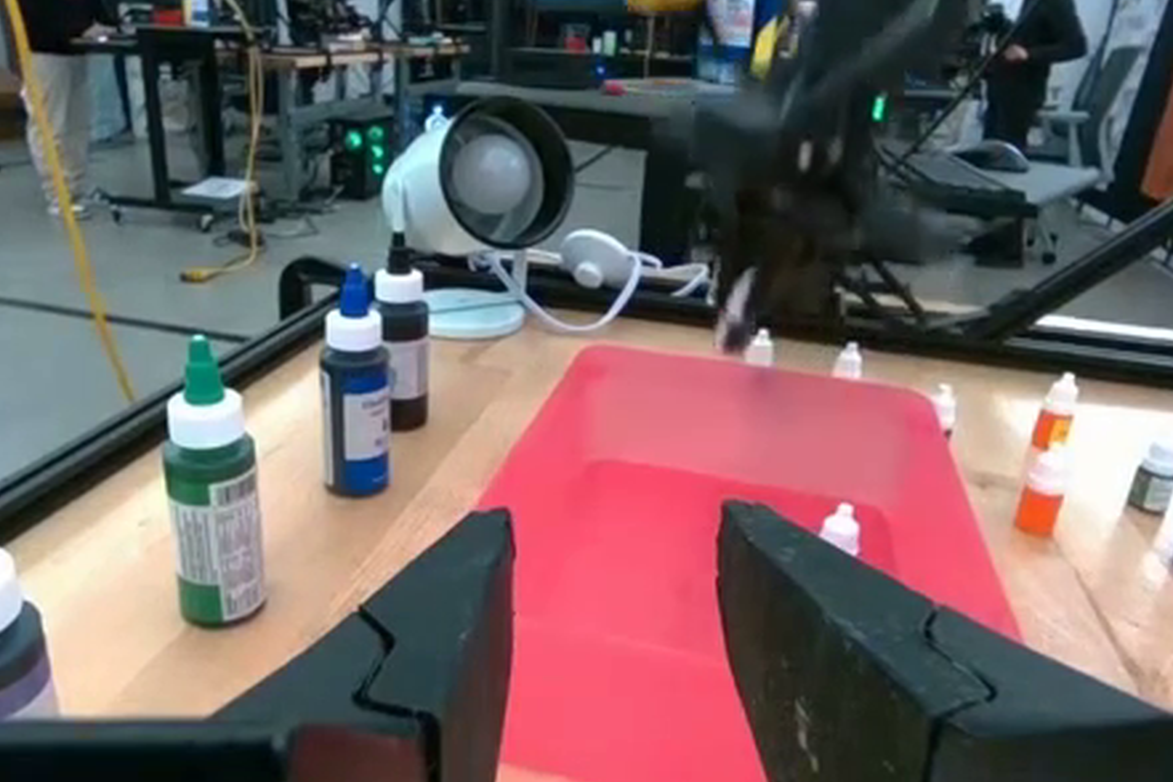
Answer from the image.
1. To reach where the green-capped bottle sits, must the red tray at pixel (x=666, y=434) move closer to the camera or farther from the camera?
closer
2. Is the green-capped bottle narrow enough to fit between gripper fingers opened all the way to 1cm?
no
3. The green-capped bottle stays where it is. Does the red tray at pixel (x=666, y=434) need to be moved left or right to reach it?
left
